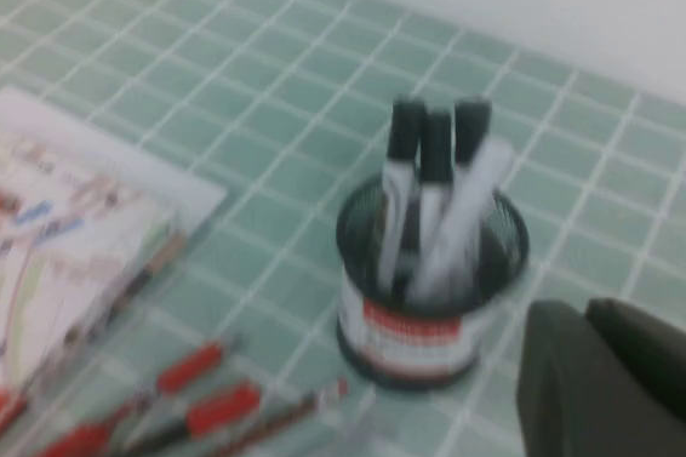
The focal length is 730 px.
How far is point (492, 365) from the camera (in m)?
0.43
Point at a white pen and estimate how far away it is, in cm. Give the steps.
Position in the image: (410, 113)
Endpoints: (380, 290), (411, 101)
Apparent size = sqrt((411 - 380)^2 + (290 - 101)^2) = 192 px
Real size ≈ 9.5 cm
Distance = focal length * real size / apparent size = 730 * 9.5 / 192 = 36.1 cm
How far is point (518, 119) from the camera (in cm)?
56.2
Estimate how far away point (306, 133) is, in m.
0.54
